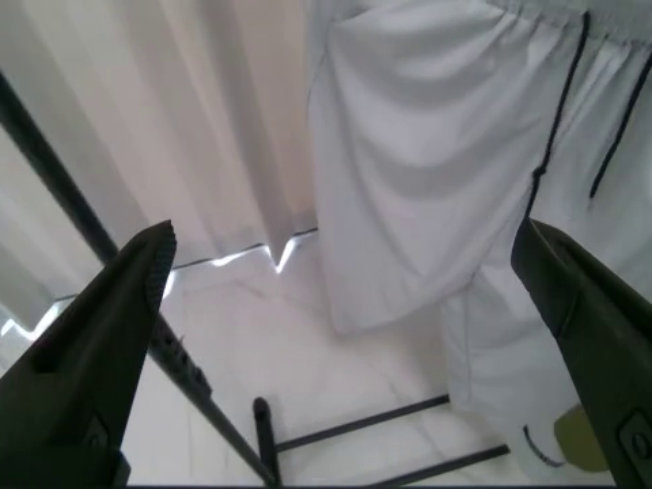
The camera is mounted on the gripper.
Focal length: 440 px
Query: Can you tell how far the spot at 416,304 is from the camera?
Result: By my estimate, the spot at 416,304 is 63.3 cm from the camera.
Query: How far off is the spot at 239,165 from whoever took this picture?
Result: Along the camera's viewing axis, the spot at 239,165 is 116.0 cm out.
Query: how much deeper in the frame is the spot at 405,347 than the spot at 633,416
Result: Along the optical axis, the spot at 405,347 is offset behind the spot at 633,416 by 109.7 cm.
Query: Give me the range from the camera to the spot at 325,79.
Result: By my estimate, the spot at 325,79 is 48.3 cm from the camera.
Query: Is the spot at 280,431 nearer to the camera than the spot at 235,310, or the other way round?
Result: Of the spot at 235,310 and the spot at 280,431, the shallower in depth is the spot at 280,431.
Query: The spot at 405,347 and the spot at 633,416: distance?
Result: The straight-line distance between the spot at 405,347 and the spot at 633,416 is 113.1 cm.
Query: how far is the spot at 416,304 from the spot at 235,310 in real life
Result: The spot at 235,310 and the spot at 416,304 are 82.7 cm apart.
